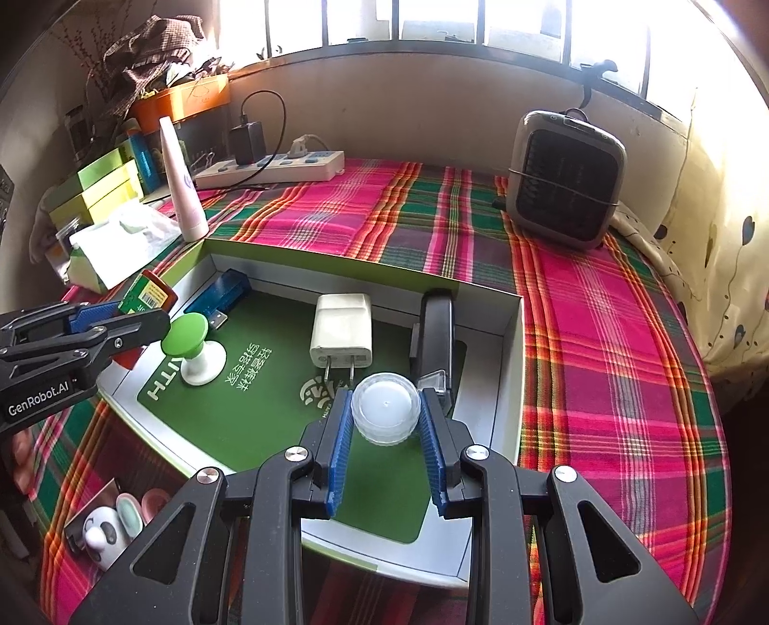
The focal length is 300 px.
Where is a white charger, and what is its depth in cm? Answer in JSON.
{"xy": [342, 329], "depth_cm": 15.7}
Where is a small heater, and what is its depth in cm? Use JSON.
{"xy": [567, 178], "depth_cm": 21.7}
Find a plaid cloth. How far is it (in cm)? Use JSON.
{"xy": [601, 337], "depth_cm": 18.0}
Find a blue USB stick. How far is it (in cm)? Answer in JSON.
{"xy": [218, 296], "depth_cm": 18.5}
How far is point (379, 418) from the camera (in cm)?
10.9
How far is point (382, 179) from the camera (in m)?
0.369
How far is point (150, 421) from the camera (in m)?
0.132
